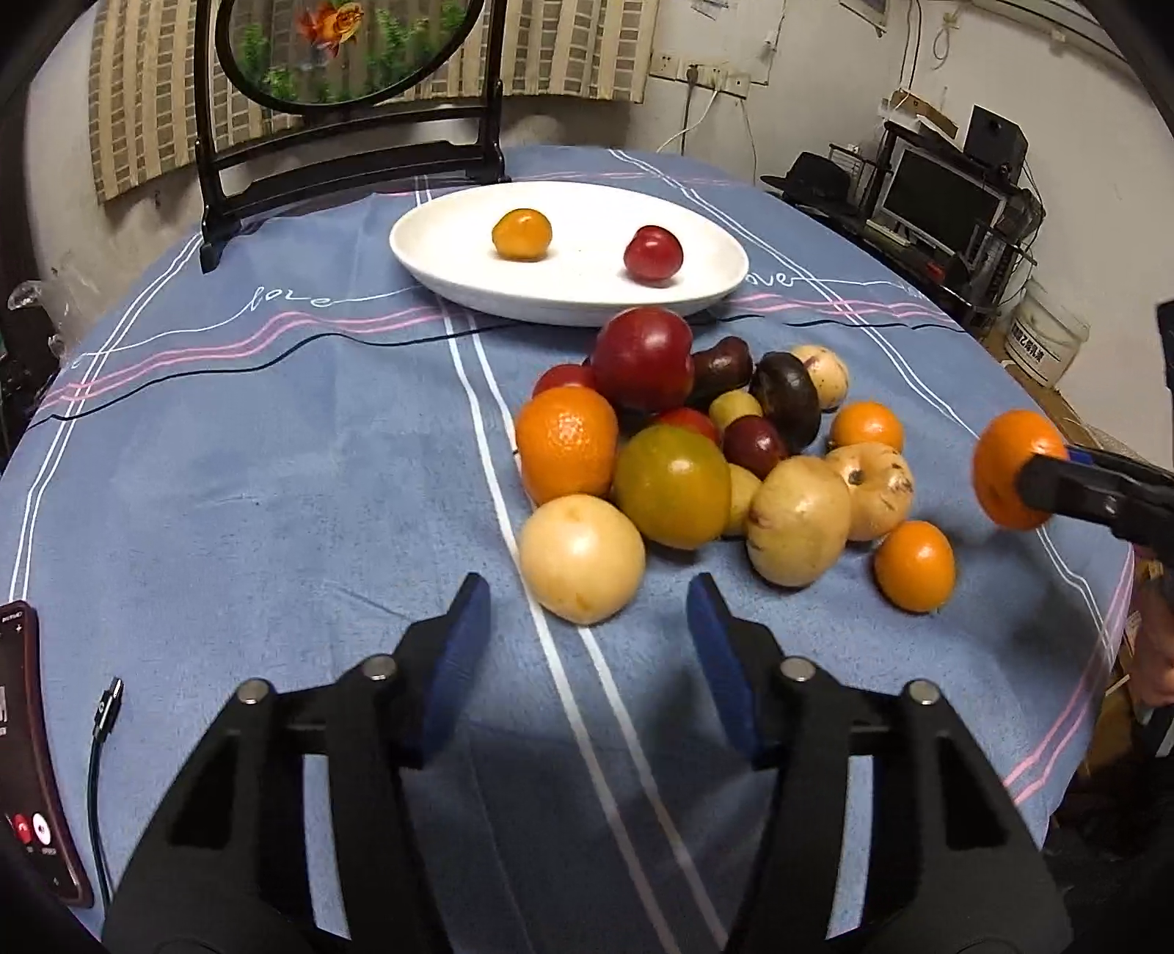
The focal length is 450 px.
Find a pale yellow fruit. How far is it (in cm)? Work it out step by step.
Pixel: (582, 557)
Endpoints: (530, 515), (631, 601)
Span in pixels = sqrt((631 - 530)^2 + (601 - 515)^2) = 133 px
Real span: about 3.9 cm
Depth = focal length * real span / span in pixels = 450 * 3.9 / 133 = 13.2 cm
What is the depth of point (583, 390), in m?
0.154
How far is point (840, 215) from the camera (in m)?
0.954
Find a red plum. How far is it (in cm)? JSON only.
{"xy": [652, 253], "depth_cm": 26.5}
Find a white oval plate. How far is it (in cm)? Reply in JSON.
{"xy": [439, 243], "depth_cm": 29.2}
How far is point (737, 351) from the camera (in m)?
0.195
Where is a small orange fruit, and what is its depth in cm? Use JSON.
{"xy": [521, 233], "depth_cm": 27.6}
